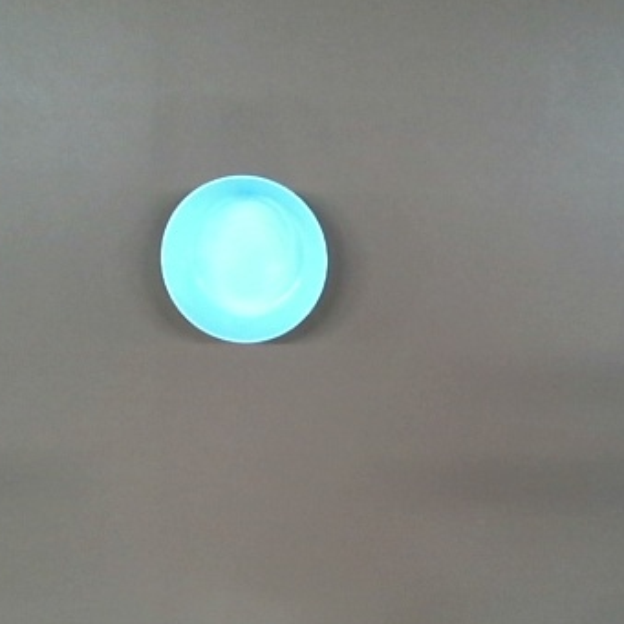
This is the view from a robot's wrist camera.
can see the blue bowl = true
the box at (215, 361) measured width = not found
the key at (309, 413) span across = key not visible
